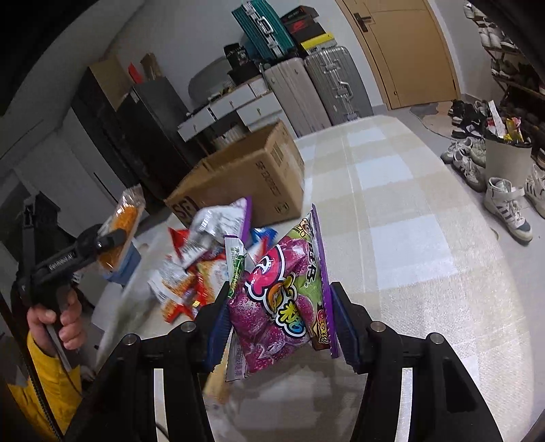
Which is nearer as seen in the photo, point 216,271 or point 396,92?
point 216,271

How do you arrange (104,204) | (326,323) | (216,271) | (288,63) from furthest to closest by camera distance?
(104,204) → (288,63) → (216,271) → (326,323)

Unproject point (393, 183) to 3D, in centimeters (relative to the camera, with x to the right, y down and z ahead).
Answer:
(15.0, -7.0, 24.8)

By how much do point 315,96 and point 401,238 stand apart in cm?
154.6

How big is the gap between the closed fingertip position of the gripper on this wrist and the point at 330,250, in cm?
11.3

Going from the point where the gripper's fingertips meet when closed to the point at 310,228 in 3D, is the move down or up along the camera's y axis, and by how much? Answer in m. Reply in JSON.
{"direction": "up", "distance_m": 0.041}

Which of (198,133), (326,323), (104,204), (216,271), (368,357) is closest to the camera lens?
(368,357)

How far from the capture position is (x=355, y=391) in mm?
114

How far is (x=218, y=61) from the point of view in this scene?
140.6 cm

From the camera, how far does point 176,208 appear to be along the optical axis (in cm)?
31.2

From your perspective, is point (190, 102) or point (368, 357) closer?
point (368, 357)

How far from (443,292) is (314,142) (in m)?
0.435

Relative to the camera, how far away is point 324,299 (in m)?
0.105

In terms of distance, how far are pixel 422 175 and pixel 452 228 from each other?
0.342 ft

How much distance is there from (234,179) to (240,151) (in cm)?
16.5

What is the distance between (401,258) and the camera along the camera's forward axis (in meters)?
0.175

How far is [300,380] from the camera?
5.45 inches

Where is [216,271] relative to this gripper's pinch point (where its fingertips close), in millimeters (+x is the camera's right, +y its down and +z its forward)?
(-64, -2, 65)

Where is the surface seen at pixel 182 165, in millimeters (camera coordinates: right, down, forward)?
(-1049, -746, 1933)

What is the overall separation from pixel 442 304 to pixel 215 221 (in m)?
0.231

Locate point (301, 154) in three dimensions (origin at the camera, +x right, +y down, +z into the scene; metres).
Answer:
(0.044, -0.182, 0.444)

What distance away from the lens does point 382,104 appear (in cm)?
159.7

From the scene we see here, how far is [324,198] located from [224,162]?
0.234 metres

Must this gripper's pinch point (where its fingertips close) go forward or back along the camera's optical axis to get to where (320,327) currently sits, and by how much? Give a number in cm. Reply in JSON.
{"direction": "back", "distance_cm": 2.6}

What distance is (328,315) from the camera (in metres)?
0.099

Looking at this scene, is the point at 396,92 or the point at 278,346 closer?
the point at 278,346

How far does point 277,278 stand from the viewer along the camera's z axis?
108 millimetres
